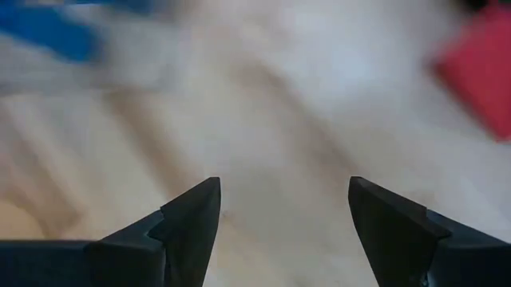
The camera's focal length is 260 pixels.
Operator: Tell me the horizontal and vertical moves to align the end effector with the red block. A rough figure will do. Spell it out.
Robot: right: ninety-one millimetres; up: forty-nine millimetres
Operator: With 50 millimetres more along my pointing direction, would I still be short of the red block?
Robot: no
